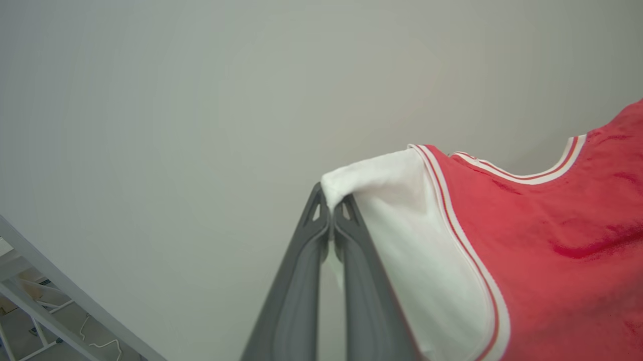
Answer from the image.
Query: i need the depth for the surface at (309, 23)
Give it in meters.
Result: It's roughly 0.318 meters from the lens.
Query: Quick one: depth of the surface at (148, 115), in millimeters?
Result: Close to 332 millimeters.
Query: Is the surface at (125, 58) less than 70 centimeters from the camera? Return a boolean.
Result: true
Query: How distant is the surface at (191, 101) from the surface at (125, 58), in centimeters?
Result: roughly 9.5 centimeters
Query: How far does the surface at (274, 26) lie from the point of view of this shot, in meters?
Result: Maybe 0.316 meters.
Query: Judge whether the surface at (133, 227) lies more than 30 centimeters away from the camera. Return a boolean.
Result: true
